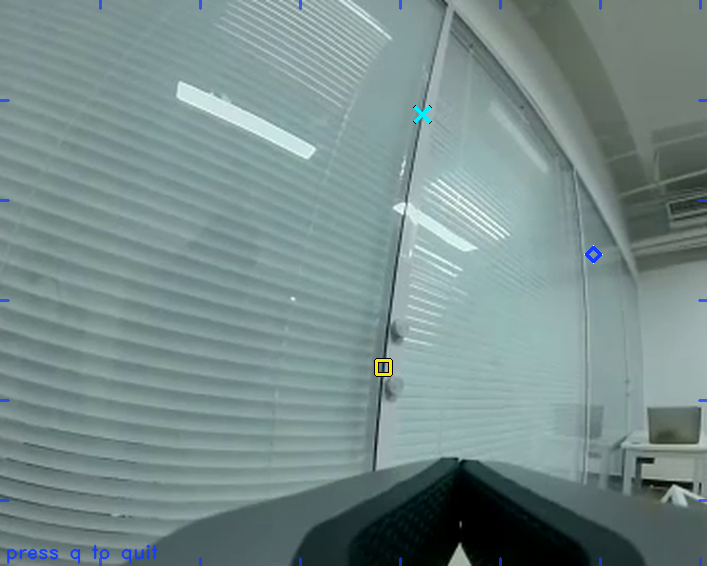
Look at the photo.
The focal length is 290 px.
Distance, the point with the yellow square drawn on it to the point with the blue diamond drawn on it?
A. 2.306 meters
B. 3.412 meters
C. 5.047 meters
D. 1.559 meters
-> D. 1.559 meters
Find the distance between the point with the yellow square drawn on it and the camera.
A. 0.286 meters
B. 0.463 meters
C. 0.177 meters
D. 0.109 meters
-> B. 0.463 meters
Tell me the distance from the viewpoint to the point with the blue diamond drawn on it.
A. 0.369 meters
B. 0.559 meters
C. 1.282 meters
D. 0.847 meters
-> C. 1.282 meters
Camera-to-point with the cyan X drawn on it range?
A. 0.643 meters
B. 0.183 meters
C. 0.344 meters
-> A. 0.643 meters
